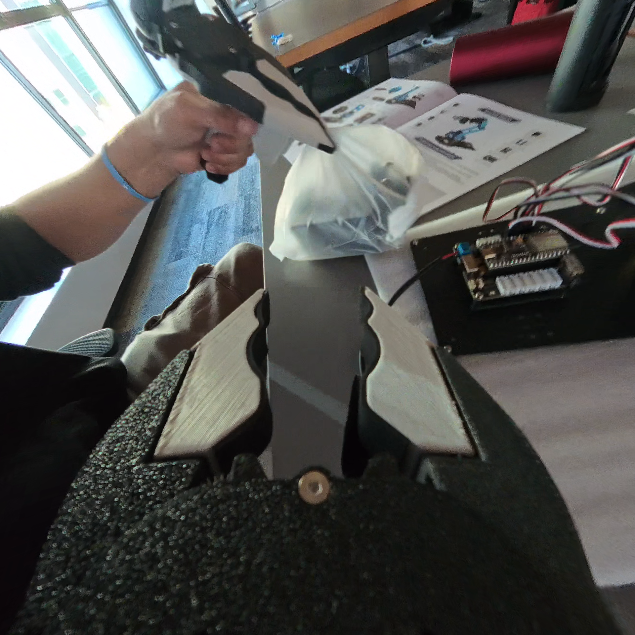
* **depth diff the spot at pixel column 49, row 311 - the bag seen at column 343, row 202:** 999 millimetres
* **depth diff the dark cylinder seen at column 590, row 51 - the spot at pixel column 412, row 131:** -119 millimetres
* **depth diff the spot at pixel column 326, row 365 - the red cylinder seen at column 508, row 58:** -156 millimetres
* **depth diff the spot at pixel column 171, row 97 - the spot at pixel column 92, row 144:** -1972 millimetres
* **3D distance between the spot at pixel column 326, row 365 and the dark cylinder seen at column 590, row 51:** 439 millimetres
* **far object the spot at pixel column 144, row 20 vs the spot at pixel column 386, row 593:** The spot at pixel column 144, row 20
